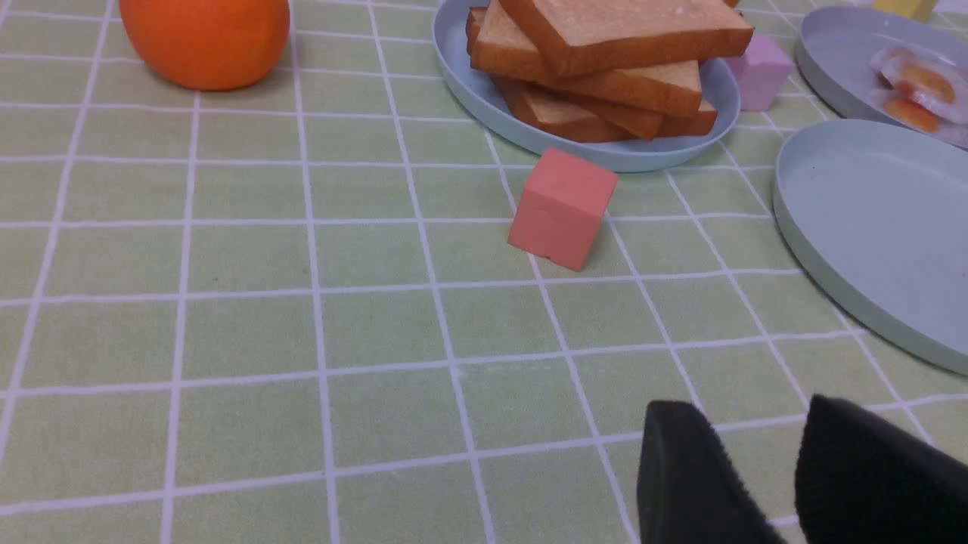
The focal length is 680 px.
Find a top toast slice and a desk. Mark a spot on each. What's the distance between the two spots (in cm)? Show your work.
Top toast slice: at (627, 26), depth ≈ 33.3 cm
Desk: at (302, 340), depth ≈ 24.8 cm
Offset across the image ≈ 19.8 cm
Depth offset = 33.3 − 24.8 = 8.5 cm
Straight-line distance = √(offset across the image² + depth offset²) = √(19.8² + 8.5²) = 21.5 cm
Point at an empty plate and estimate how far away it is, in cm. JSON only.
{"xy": [870, 218], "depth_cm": 37.5}
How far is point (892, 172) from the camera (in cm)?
41.5
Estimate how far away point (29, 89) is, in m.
0.309
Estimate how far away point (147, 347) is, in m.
0.234
